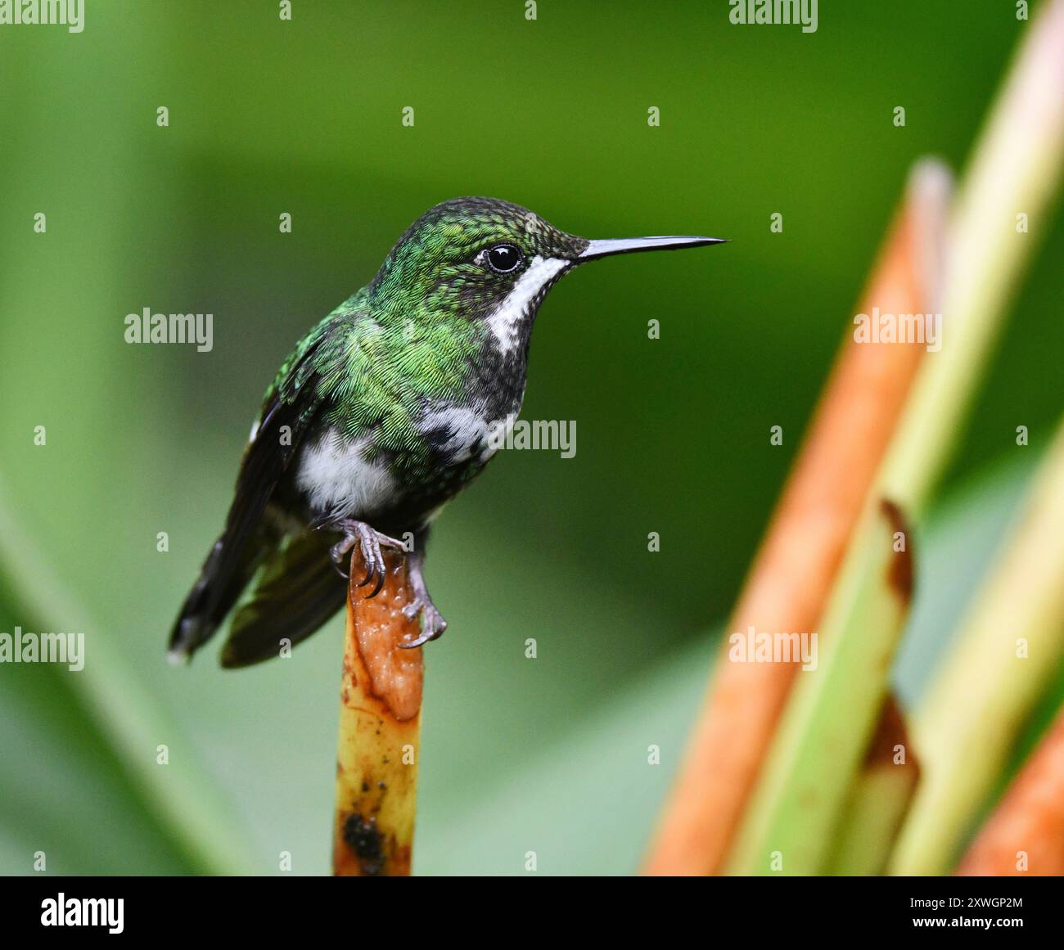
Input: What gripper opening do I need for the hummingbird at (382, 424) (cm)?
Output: 2.4 centimetres
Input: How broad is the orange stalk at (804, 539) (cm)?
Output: 0.8 centimetres
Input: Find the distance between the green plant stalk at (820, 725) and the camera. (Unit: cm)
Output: 16.3 centimetres
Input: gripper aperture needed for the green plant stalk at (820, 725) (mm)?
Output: 8 millimetres
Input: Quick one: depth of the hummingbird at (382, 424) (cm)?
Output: 19.7 centimetres
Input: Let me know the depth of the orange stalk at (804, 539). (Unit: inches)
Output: 7.5 inches
